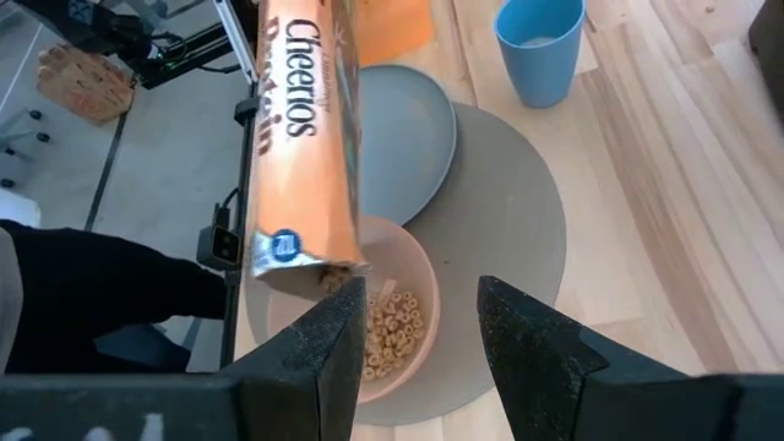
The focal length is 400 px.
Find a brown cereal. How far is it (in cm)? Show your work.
Location: (391, 324)
Edges: (392, 371), (399, 291)
Apparent size = √((399 − 392)² + (371 − 291)²) = 80 px
True size ≈ 7.8 cm
Distance from the camera = focal length × true size ÷ apparent size = 400 × 7.8 ÷ 80 = 39.0 cm
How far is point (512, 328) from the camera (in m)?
0.083
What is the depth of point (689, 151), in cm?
36.6
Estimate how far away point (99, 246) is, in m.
0.750
